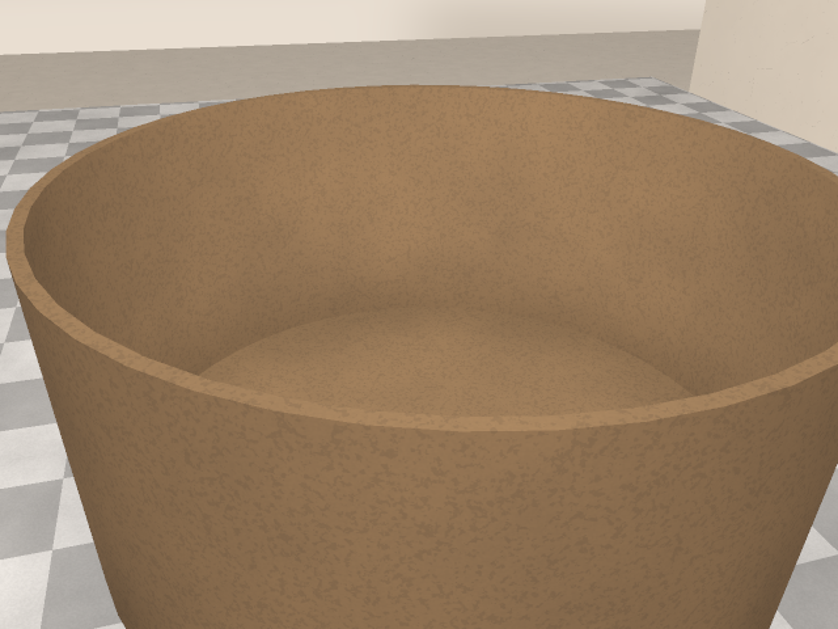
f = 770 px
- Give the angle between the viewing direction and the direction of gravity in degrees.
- 60°
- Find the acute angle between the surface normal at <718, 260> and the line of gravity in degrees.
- 88°
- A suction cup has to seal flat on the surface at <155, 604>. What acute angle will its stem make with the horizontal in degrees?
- 2°
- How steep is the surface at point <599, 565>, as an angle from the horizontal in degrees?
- 88°
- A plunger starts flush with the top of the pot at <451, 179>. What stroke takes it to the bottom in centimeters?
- 11.3 cm
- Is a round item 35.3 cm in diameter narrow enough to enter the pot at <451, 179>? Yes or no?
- no
